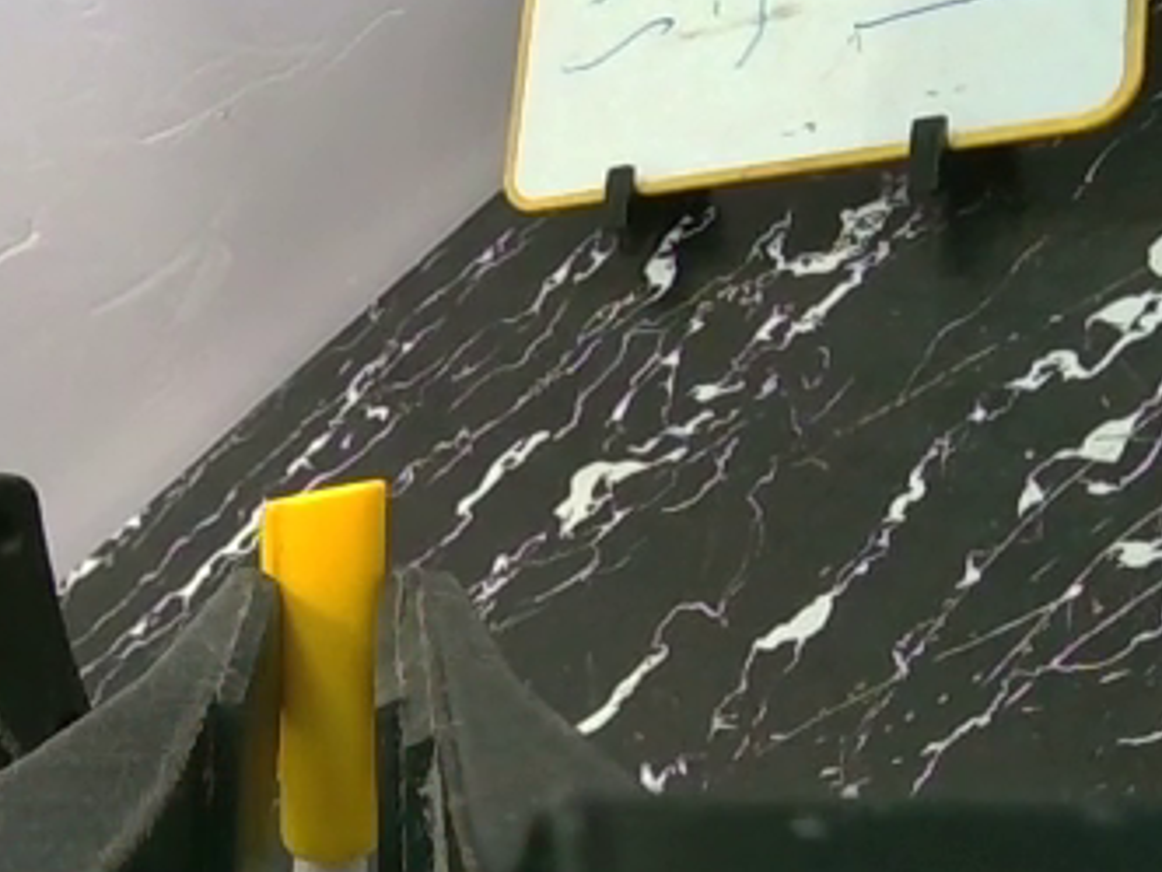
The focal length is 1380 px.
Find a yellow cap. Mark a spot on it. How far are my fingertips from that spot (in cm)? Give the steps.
Where the fingertips would meet: pixel (333, 595), depth ≈ 14.9 cm
Yellow cap: pixel (323, 534), depth ≈ 14.4 cm
Forward = object depth - fingertip depth = 14.4 - 14.9 = -0.5 cm
Right of the fingertips ≈ -0.1 cm
Down from the fingertips ≈ -0.7 cm
Straight-line distance = sqrt(forward^2 + right^2 + down^2) = sqrt((-0.5)^2 + (-0.1)^2 + (-0.7)^2) = 0.9 cm
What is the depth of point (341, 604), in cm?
14.5
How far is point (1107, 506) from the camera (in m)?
0.405
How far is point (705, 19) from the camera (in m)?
0.633
